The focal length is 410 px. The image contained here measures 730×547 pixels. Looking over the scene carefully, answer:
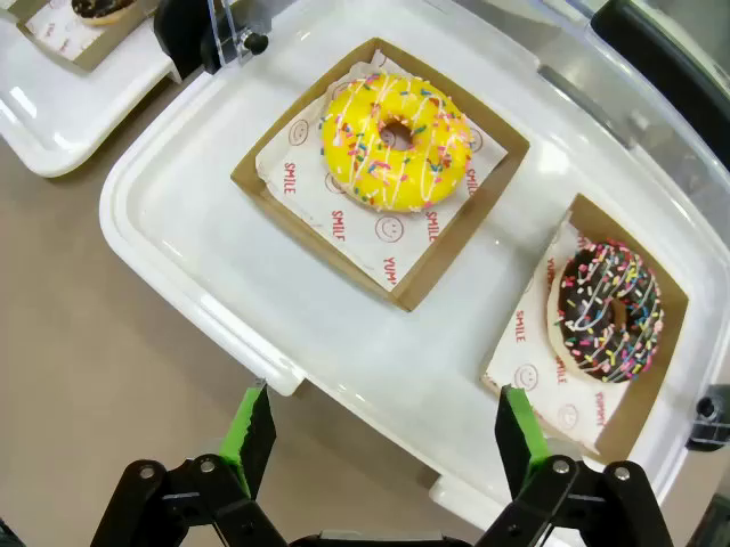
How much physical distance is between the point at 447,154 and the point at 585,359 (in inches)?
5.89

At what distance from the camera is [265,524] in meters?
0.08

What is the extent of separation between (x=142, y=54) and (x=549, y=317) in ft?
1.15

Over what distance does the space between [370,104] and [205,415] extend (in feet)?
0.70

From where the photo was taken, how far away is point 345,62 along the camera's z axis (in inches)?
9.57

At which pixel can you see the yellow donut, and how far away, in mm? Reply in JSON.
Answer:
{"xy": [394, 139], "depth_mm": 254}

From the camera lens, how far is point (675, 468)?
0.23m

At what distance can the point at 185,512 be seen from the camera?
9.4 centimetres

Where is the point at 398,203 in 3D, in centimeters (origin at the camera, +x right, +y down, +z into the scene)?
(1.9, -4.6, 23.6)

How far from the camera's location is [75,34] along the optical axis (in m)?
0.25

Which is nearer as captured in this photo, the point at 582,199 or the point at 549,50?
the point at 582,199

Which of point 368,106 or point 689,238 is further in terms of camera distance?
point 689,238

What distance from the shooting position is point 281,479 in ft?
0.76

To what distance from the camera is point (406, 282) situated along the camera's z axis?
0.25 m

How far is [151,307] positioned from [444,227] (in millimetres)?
194

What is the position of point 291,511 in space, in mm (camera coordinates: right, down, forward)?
(-47, 143, 229)

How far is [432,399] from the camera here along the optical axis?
24.5cm

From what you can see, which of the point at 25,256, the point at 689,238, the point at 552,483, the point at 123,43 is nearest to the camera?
the point at 552,483
